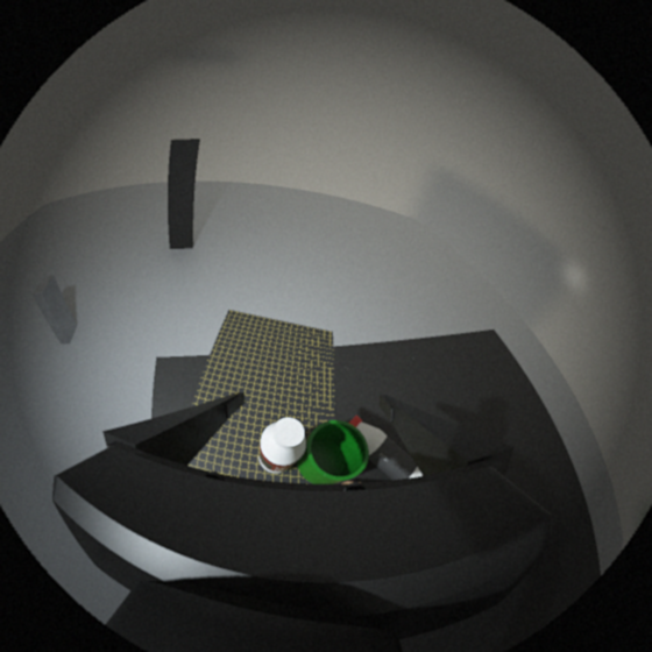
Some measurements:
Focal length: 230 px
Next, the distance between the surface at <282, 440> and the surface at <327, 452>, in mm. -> 152 millimeters
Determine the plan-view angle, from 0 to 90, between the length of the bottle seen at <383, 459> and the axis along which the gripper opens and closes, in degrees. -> 43°
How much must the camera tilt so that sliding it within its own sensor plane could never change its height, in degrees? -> 48°
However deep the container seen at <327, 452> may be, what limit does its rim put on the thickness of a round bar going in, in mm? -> 73 millimeters
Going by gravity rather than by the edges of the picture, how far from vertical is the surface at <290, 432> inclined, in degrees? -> 90°
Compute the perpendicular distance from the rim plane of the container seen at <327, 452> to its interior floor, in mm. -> 72 millimeters
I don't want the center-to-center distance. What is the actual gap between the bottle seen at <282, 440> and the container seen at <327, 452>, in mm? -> 4 millimeters
